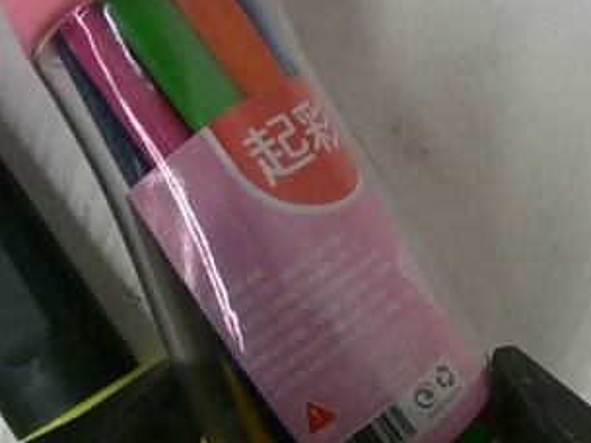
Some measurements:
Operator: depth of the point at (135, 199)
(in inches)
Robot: Approximately 4.6 in
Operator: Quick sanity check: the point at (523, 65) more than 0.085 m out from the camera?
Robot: Yes
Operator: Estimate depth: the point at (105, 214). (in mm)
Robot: Approximately 157 mm
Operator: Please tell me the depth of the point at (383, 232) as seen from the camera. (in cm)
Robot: Approximately 11.8 cm
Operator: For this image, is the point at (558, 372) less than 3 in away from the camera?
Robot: No
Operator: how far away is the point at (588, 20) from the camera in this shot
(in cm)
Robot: Approximately 14.6 cm
